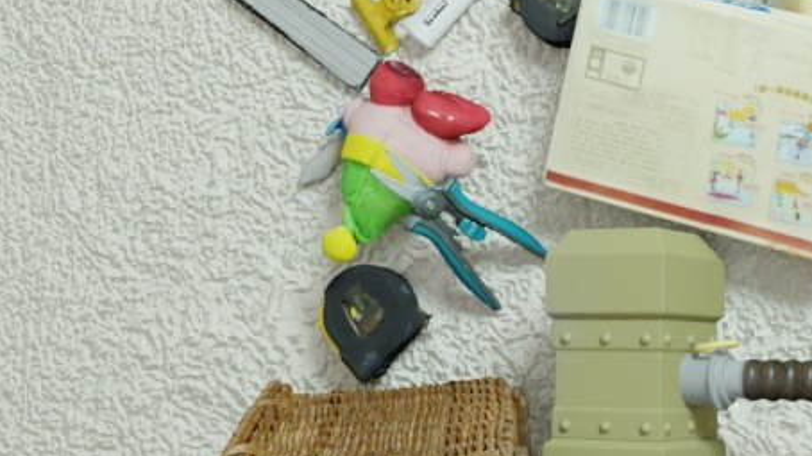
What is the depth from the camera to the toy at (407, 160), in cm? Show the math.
Edges: (444, 92), (327, 258)
Physical size parallel to the image plane: about 14.3 cm
Size in the image = sqrt((444 - 327)^2 + (258 - 92)^2) = 203 px
Focal length: about 1640 px
Distance = focal length * physical size / size in the image = 1640 * 14.3 / 203 = 115.5 cm
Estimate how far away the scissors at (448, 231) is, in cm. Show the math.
Edges: (347, 170), (496, 298)
Physical size parallel to the image plane: about 13.6 cm
Size in the image = sqrt((496 - 347)^2 + (298 - 170)^2) = 196 px
Distance = focal length * physical size / size in the image = 1640 * 13.6 / 196 = 113.8 cm
